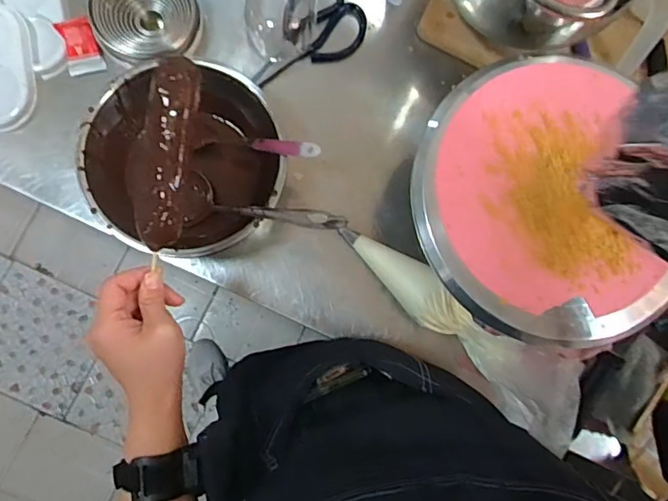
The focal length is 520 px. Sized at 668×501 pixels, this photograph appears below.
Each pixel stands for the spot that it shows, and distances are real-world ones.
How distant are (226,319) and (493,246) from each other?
0.955m

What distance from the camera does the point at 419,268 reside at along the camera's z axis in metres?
0.578

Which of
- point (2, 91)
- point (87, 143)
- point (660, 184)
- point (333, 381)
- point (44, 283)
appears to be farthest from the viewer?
point (44, 283)

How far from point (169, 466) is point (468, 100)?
42.7 cm

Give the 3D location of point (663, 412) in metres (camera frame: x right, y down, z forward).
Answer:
(0.260, 0.128, 0.414)

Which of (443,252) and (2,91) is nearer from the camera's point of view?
(443,252)

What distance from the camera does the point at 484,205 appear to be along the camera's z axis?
505 millimetres

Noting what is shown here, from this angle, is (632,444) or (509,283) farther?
(632,444)

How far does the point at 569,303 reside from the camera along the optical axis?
0.501 m

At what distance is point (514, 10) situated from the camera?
56.6 centimetres

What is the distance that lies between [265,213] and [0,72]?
1.182 feet

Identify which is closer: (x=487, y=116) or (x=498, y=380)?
(x=487, y=116)

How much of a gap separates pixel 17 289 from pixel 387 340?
3.608 feet

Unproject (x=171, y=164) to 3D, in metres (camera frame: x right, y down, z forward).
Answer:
(-0.128, -0.067, 0.413)

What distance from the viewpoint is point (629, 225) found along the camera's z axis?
41.8 cm

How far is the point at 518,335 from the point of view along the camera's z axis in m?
0.506

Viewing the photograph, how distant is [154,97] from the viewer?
0.405 meters

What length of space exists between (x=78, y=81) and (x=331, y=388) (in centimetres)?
46.8

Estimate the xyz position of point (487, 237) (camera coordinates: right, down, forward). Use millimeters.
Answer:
(148, -13, 505)

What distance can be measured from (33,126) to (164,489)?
17.70 inches

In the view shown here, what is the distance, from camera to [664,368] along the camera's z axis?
59.5cm

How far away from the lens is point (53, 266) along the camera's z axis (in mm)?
1322

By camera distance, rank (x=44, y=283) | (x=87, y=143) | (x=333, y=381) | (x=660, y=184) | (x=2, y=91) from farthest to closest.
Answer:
(x=44, y=283)
(x=2, y=91)
(x=87, y=143)
(x=333, y=381)
(x=660, y=184)
